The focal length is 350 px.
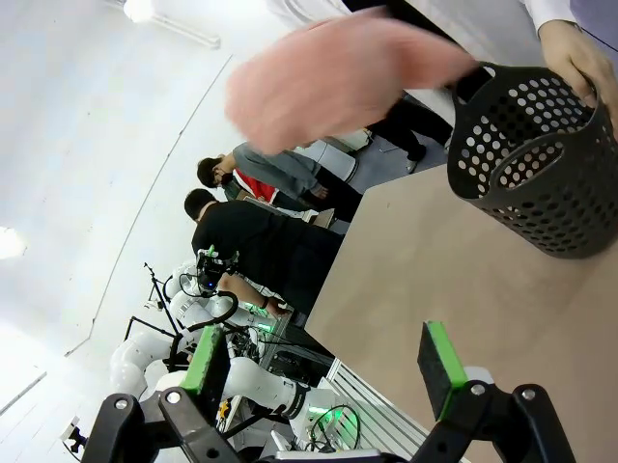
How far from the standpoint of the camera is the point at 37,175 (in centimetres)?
298.3

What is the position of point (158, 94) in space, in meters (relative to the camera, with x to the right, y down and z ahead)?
(-1.698, -1.616, 3.421)

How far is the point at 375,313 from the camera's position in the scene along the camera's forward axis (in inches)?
34.41

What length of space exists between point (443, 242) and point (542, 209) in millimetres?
436

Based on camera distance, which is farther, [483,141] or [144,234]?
[144,234]

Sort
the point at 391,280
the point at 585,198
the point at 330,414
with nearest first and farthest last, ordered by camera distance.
the point at 585,198 < the point at 391,280 < the point at 330,414

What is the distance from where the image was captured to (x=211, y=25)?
11.478 feet

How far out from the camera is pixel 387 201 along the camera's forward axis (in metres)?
1.12

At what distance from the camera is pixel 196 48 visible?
11.526 ft

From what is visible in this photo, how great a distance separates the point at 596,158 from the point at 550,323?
10.11 inches

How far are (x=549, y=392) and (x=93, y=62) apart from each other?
4.51 meters

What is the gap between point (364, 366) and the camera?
801 mm

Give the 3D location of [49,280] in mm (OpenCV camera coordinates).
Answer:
(-2910, 466, 3105)

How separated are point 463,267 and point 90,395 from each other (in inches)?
148.46

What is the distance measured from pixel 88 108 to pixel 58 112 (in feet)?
1.26

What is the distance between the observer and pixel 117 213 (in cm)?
337.8

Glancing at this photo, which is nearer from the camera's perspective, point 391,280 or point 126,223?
point 391,280

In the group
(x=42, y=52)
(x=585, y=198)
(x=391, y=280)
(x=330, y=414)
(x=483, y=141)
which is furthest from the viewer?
(x=42, y=52)

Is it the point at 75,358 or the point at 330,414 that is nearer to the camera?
the point at 330,414

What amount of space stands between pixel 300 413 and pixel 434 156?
96.46 inches

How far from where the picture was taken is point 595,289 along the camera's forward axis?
360 mm

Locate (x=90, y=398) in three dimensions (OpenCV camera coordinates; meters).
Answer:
(-2.277, 1.658, 2.826)

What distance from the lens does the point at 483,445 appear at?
15.98 inches
